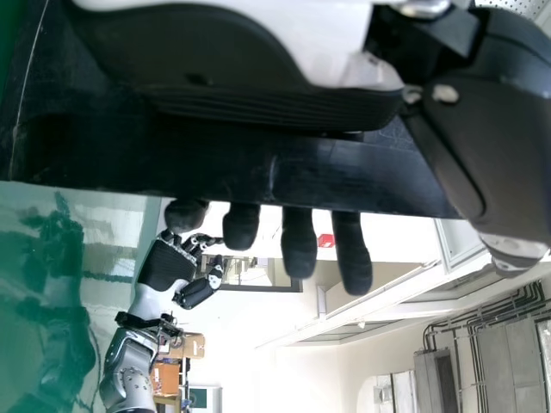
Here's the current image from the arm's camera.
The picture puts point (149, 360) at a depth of 14.5 in.
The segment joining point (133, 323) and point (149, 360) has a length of 2.0 in.
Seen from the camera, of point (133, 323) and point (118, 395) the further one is point (133, 323).
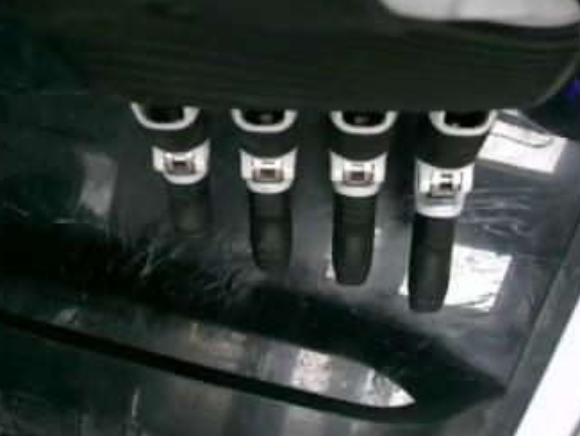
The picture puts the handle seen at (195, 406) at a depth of 7.6 in.
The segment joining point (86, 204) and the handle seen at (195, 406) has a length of 2.8 in.
